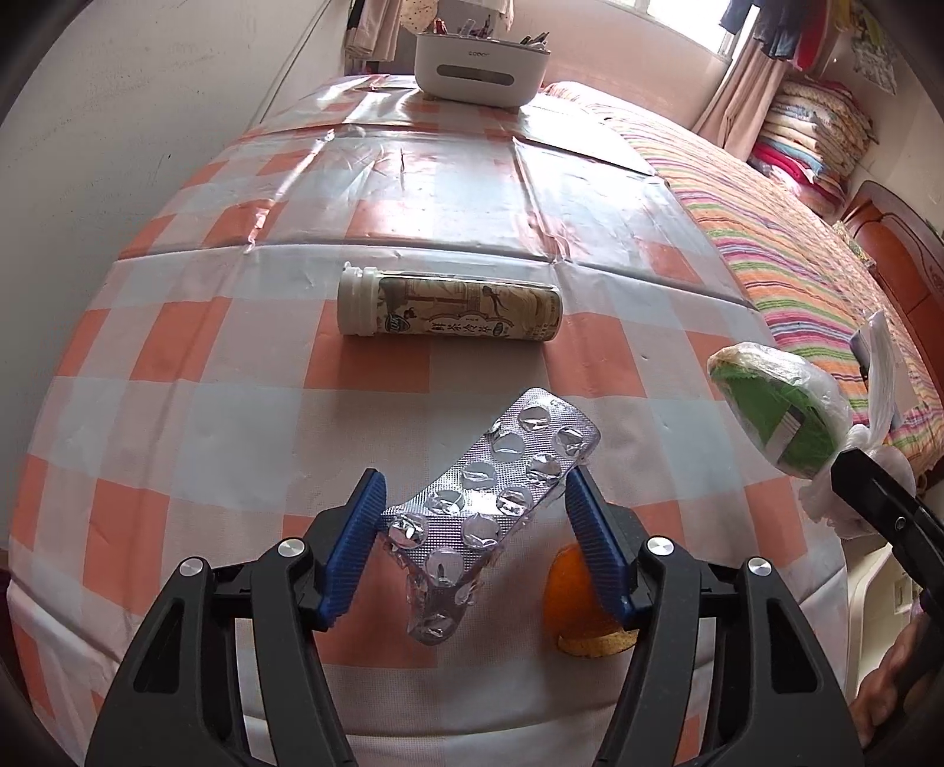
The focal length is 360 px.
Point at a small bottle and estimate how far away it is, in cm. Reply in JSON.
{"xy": [375, 302], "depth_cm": 14.7}
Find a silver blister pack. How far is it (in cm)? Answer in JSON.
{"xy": [454, 528], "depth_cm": 10.3}
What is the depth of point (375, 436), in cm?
14.2
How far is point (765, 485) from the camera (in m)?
0.16
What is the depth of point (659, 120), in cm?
78.8
